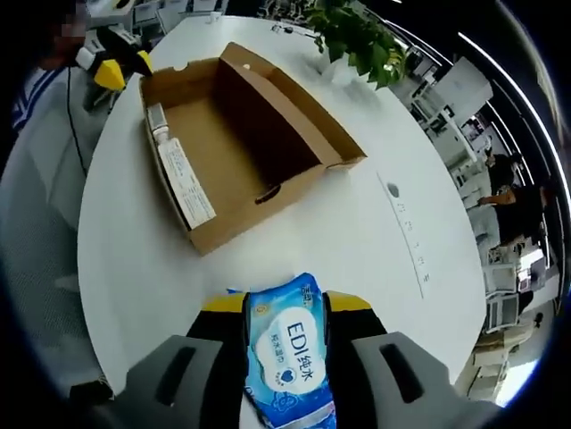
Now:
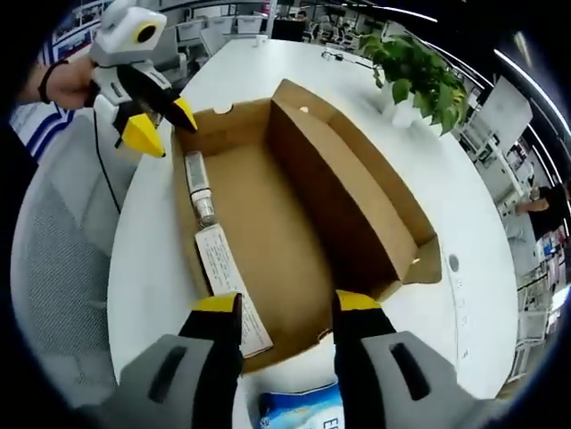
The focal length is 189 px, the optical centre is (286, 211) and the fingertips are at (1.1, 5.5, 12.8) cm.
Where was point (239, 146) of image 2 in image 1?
[192, 98]
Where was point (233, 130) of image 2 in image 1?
[187, 83]
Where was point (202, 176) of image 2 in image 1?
[162, 117]
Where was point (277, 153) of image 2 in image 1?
[224, 101]
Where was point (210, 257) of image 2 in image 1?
[168, 159]
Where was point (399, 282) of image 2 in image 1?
[322, 166]
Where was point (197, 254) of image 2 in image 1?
[159, 158]
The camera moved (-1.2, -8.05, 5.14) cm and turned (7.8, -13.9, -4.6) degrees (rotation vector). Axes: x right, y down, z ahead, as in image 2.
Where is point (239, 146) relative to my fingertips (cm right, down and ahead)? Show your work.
Match in image 1: (192, 98)
Lens distortion: too large to triangulate
Depth ≈ 29.8 cm
Right of the camera ≈ -7.9 cm
Down from the camera ≈ -11.0 cm
From the fingertips = (right, down, depth) − fingertips = (-7.9, -11.0, 29.8) − (1.1, 5.5, 12.8) = (-9.0, -16.5, 17.0) cm
If I closed now, would that point be between the fingertips? no
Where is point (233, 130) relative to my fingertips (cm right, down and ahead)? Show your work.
Match in image 1: (187, 83)
Lens distortion: too large to triangulate
Depth ≈ 26.4 cm
Right of the camera ≈ -8.2 cm
Down from the camera ≈ -12.5 cm
From the fingertips = (right, down, depth) − fingertips = (-8.2, -12.5, 26.4) − (1.1, 5.5, 12.8) = (-9.3, -18.0, 13.6) cm
If I closed now, would that point be between the fingertips? no
